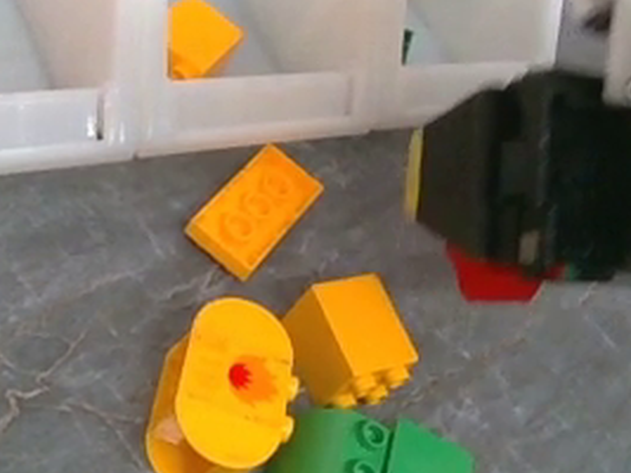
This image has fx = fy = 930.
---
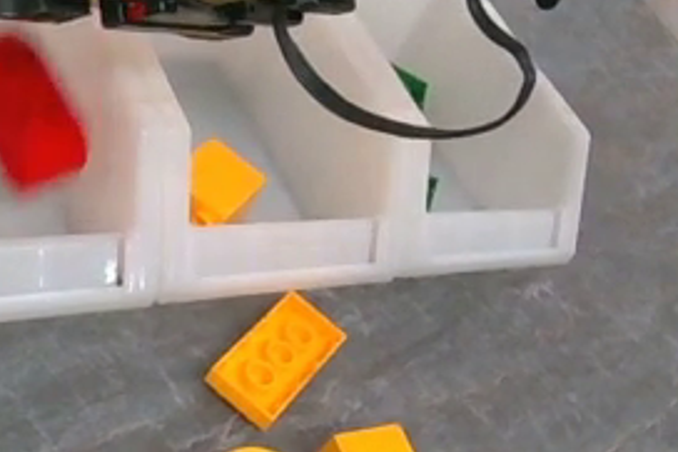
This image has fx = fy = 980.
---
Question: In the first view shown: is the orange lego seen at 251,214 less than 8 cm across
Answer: yes

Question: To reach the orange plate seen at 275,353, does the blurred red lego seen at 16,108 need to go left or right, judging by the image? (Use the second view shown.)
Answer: right

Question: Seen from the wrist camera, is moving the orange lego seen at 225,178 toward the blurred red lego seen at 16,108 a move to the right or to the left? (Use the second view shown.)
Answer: left

